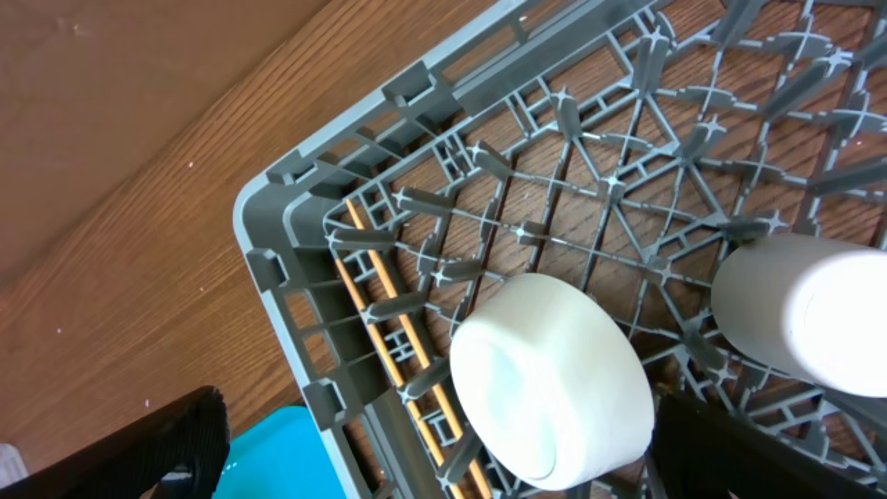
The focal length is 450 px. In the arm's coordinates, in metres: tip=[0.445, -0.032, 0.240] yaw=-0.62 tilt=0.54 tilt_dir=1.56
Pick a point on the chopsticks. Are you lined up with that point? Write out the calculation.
Chopsticks: pixel (422, 355)
Going straight down, the gripper lands at: (528, 321)
Offset right in the picture ~ -0.090 m
Offset up in the picture ~ -0.042 m
Picture right, in the arm's axes = (cos(yaw), sin(yaw)) = (cos(-0.62), sin(-0.62)) = (0.814, -0.581)
Picture up, in the arm's axes = (-sin(yaw), cos(yaw)) = (0.581, 0.814)
Move = offset right * picture right + offset up * picture up = -0.090 * (0.814, -0.581) + (-0.042) * (0.581, 0.814) = (-0.098, 0.018) m
Target = tip + move = (0.445, -0.032) + (-0.098, 0.018) = (0.347, -0.014) m
Length of the move = sqrt((-0.098)**2 + 0.018**2) = 0.100 m
Lined up (within 0.02 m)? 0.100 >= 0.02, so no
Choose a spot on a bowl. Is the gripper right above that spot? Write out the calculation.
Bowl: pixel (546, 381)
Going straight down, the gripper lands at: (528, 321)
Offset right in the picture ~ 0.010 m
Offset up in the picture ~ -0.025 m
Picture right, in the arm's axes = (cos(yaw), sin(yaw)) = (cos(-0.62), sin(-0.62)) = (0.814, -0.581)
Picture up, in the arm's axes = (-sin(yaw), cos(yaw)) = (0.581, 0.814)
Move = offset right * picture right + offset up * picture up = 0.010 * (0.814, -0.581) + (-0.025) * (0.581, 0.814) = (-0.006, -0.026) m
Target = tip + move = (0.445, -0.032) + (-0.006, -0.026) = (0.439, -0.058) m
Length of the move = sqrt((-0.006)**2 + (-0.026)**2) = 0.027 m
Lined up (within 0.02 m)? 0.027 >= 0.02, so no
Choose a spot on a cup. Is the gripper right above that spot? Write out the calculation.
Cup: pixel (803, 312)
Going straight down, the gripper lands at: (528, 321)
Offset right in the picture ~ 0.110 m
Offset up in the picture ~ 0.011 m
Picture right, in the arm's axes = (cos(yaw), sin(yaw)) = (cos(-0.62), sin(-0.62)) = (0.814, -0.581)
Picture up, in the arm's axes = (-sin(yaw), cos(yaw)) = (0.581, 0.814)
Move = offset right * picture right + offset up * picture up = 0.110 * (0.814, -0.581) + 0.011 * (0.581, 0.814) = (0.096, -0.055) m
Target = tip + move = (0.445, -0.032) + (0.096, -0.055) = (0.541, -0.087) m
Length of the move = sqrt(0.096**2 + (-0.055)**2) = 0.111 m
Lined up (within 0.02 m)? 0.111 >= 0.02, so no
